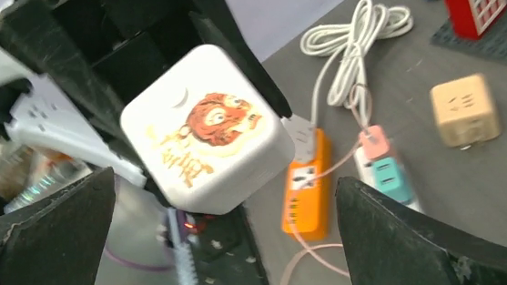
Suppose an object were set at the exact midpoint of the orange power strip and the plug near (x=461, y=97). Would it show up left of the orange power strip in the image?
no
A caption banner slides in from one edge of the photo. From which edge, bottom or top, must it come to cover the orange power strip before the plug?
bottom
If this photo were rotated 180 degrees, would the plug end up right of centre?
no
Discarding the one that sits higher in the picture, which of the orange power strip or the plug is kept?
the orange power strip
